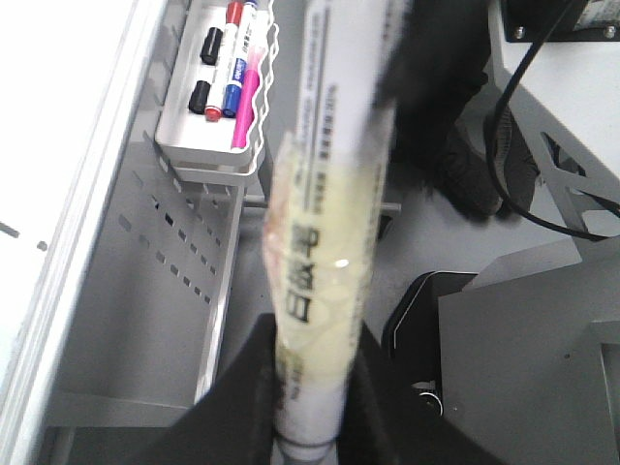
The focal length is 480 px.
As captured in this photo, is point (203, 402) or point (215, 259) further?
point (215, 259)

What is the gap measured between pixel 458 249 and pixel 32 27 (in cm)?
100.1

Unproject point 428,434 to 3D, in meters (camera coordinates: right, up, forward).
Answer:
(0.017, -0.032, 0.069)

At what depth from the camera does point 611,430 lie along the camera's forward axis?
0.443m

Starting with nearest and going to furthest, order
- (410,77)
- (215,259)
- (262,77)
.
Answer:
(410,77)
(262,77)
(215,259)

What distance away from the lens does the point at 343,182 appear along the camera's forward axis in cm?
7.7

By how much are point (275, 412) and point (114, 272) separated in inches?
12.40

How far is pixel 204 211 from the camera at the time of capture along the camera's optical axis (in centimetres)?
59.2

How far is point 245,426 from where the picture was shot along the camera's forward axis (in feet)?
0.224

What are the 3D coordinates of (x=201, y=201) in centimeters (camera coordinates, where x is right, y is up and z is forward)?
(-13.2, 1.4, 57.6)

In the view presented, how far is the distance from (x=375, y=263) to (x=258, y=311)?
289mm

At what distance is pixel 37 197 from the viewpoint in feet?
0.766

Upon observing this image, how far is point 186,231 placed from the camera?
20.75 inches

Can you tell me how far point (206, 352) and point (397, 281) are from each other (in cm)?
57.3

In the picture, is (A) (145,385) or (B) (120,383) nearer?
(B) (120,383)

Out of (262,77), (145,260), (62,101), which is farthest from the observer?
(262,77)

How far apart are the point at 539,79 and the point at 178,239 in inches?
14.58

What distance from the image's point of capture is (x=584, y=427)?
0.477m

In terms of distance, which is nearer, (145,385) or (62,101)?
(62,101)

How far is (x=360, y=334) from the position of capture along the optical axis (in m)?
0.100

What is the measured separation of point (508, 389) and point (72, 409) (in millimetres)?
514

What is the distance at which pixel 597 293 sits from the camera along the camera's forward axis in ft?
1.600

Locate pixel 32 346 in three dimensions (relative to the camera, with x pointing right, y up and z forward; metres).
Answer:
(-0.124, -0.059, 0.215)
